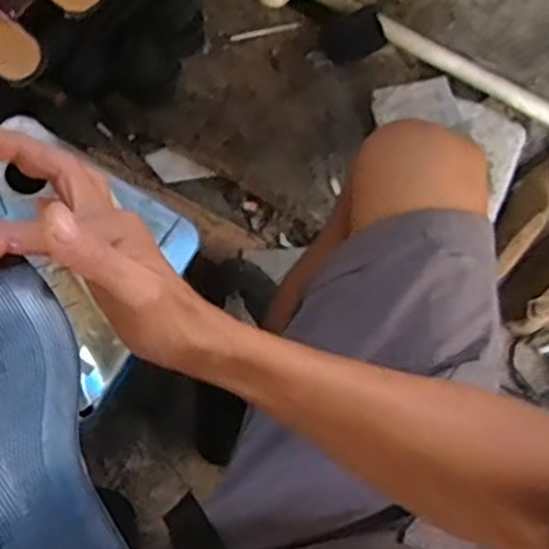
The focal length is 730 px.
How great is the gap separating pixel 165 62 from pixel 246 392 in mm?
696

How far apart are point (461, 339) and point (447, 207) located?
0.344 feet

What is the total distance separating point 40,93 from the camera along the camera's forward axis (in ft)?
3.27

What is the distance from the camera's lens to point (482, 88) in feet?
3.76

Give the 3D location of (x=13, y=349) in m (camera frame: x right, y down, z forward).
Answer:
(-0.120, 0.035, 0.321)

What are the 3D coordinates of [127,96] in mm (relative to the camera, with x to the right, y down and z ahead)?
(-205, -244, 1002)

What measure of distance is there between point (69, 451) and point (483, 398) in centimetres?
22.8

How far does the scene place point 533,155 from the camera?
3.840 feet

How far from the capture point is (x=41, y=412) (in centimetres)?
31.2

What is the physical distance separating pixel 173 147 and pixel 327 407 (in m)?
0.69

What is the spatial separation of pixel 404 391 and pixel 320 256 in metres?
0.27

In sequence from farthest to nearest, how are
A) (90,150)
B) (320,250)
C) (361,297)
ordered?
(90,150) > (320,250) > (361,297)

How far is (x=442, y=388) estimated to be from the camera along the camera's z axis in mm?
416

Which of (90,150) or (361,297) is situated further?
(90,150)

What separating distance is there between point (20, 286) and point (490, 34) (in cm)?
91.2

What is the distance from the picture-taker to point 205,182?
104.9cm

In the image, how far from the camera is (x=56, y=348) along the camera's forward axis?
325 mm

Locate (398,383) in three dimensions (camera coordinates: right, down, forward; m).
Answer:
(0.064, 0.060, 0.413)

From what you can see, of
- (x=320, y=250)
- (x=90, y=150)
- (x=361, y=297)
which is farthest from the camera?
(x=90, y=150)

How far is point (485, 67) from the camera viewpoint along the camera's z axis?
113.0cm

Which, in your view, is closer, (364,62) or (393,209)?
(393,209)

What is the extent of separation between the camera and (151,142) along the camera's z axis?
40.62 inches
